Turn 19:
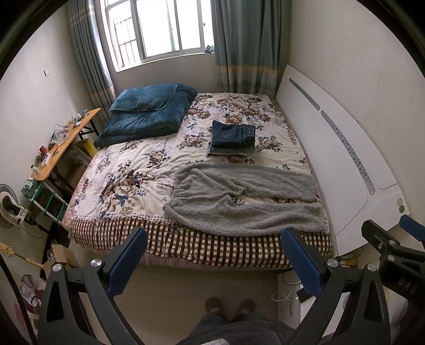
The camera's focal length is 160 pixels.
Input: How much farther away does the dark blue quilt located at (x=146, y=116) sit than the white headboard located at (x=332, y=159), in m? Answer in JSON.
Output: {"answer_m": 0.395}
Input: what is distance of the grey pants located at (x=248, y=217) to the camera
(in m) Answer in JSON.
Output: {"answer_m": 0.861}
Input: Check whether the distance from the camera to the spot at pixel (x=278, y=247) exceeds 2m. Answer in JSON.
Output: {"answer": false}
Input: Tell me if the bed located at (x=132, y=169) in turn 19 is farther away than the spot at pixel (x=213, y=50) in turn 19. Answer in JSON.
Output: {"answer": false}
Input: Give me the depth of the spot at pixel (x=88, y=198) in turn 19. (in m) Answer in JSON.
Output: {"answer_m": 0.916}
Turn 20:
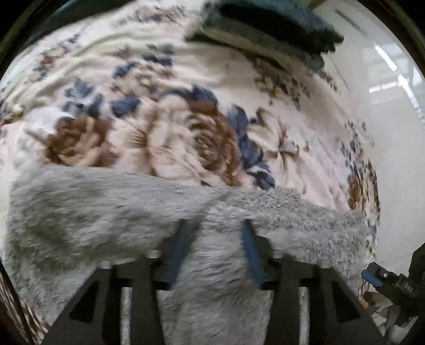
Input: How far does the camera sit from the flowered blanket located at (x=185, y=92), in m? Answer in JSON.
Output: {"answer_m": 0.212}
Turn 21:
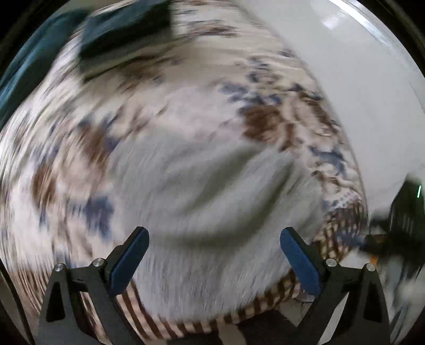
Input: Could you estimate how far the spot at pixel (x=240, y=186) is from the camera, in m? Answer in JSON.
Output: {"answer_m": 0.286}
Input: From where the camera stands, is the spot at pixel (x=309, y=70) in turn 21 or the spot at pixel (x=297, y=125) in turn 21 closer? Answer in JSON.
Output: {"answer": "spot at pixel (x=297, y=125) in turn 21"}
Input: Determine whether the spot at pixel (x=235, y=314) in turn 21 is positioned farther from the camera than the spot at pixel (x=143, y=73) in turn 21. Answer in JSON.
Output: {"answer": false}
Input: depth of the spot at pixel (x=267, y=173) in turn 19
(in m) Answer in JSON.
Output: {"answer_m": 1.039}
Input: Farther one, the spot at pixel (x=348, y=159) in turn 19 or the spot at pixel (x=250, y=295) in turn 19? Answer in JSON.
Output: {"answer": "spot at pixel (x=250, y=295) in turn 19"}
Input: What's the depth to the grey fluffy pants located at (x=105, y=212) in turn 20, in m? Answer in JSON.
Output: {"answer_m": 0.131}
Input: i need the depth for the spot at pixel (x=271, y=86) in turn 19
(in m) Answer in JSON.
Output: {"answer_m": 1.735}
